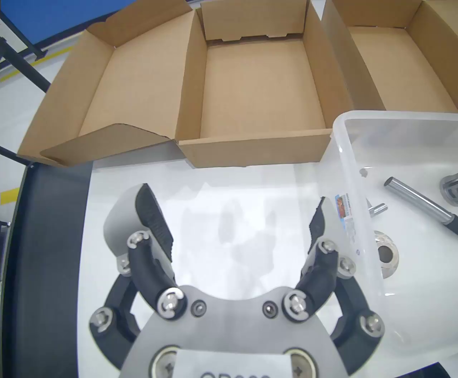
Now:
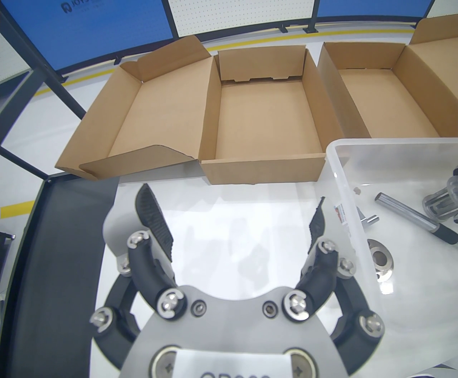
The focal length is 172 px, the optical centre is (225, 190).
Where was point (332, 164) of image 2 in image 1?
[339, 142]
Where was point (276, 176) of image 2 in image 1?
[270, 157]
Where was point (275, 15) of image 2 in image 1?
out of view
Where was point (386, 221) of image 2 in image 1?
[395, 209]
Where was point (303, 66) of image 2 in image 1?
[305, 21]
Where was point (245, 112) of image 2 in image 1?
[237, 79]
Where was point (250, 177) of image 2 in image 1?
[240, 159]
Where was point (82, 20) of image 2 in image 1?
out of view
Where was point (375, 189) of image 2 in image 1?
[386, 171]
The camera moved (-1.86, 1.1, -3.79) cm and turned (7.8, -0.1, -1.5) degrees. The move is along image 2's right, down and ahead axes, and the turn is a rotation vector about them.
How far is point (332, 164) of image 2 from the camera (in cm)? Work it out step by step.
Match in image 1: (339, 142)
Lens distortion: small
Corrected for the turn = (339, 142) rotated by (-7.8, 0.1, 1.5) degrees = (337, 169)
Parallax in x = 337 - 332 = 5 px, too small to triangulate
Depth by eye ≈ 20.5 cm
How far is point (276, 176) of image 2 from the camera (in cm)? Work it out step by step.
Match in image 1: (270, 157)
Lens distortion: small
Corrected for the turn = (270, 157) rotated by (-7.8, 0.1, 1.5) degrees = (270, 182)
Parallax in x = 270 - 276 = -6 px, too small to triangulate
Depth by eye ≈ 27.2 cm
